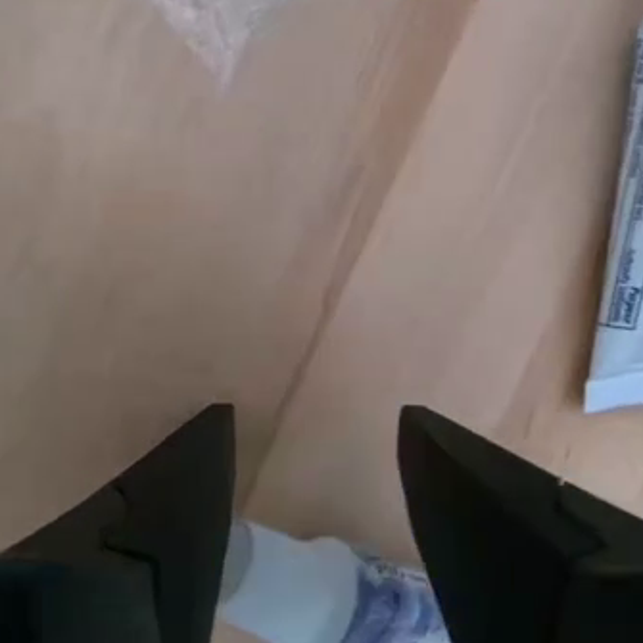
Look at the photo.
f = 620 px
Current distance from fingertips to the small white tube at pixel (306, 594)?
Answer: ~0.025 m
